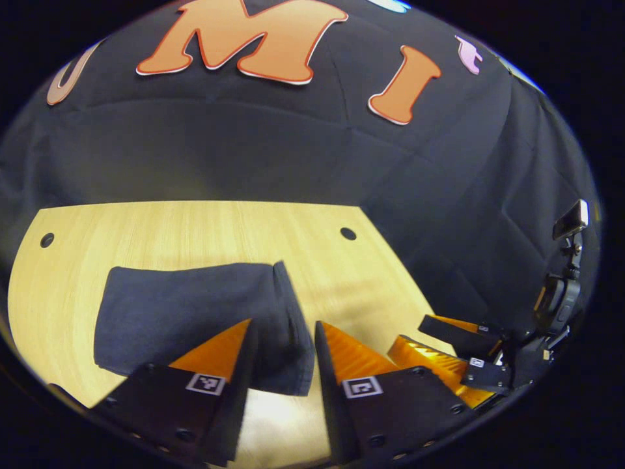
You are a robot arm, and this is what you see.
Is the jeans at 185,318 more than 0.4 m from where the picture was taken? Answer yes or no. No
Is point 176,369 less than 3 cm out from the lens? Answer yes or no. No
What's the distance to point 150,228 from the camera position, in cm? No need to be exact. 28 cm
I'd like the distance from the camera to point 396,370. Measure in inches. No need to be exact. 3 in
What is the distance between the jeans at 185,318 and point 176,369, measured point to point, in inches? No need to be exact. 8 in
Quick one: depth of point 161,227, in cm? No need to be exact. 30 cm
